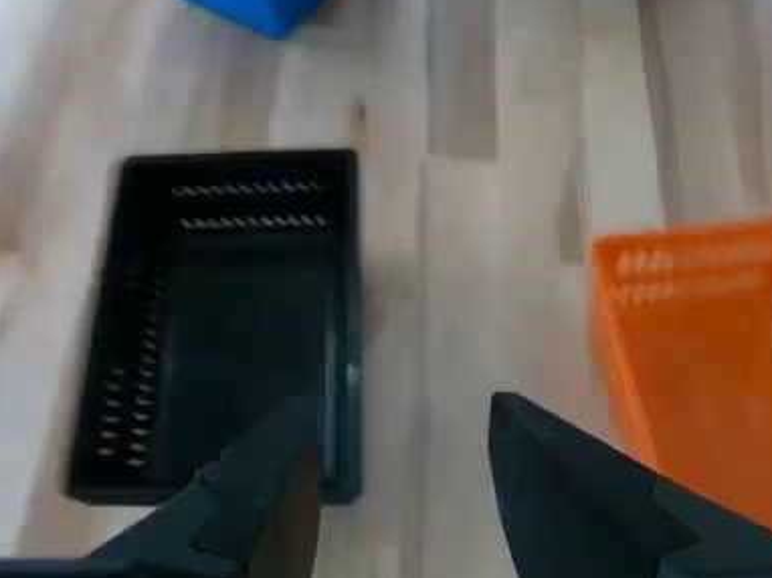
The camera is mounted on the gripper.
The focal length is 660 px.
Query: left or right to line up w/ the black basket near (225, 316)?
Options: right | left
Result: left
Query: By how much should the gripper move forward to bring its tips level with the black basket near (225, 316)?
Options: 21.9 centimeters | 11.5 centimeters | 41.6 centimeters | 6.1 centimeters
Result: 21.9 centimeters
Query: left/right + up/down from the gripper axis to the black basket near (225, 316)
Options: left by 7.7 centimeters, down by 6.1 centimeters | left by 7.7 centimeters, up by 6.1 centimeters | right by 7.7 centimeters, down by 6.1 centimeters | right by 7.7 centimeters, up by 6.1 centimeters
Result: left by 7.7 centimeters, down by 6.1 centimeters
